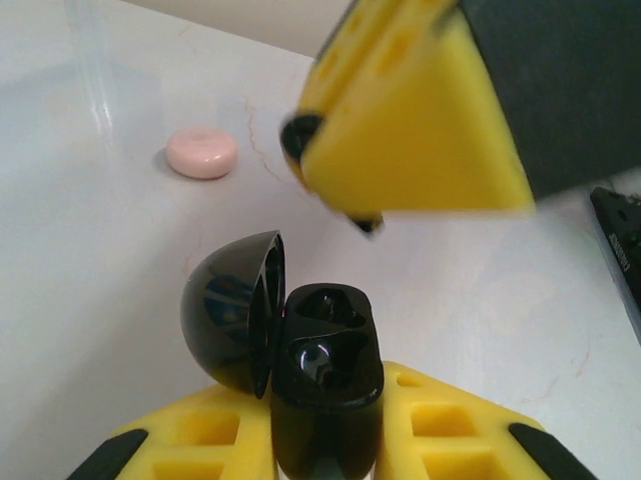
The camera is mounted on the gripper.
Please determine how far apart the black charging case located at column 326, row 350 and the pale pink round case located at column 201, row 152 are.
22.6 cm.
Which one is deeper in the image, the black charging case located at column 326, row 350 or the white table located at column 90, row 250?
The white table.
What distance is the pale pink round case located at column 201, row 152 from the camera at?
27.0 cm.
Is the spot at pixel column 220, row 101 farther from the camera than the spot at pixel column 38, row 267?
Yes.
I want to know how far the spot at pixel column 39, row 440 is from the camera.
14.1 cm.
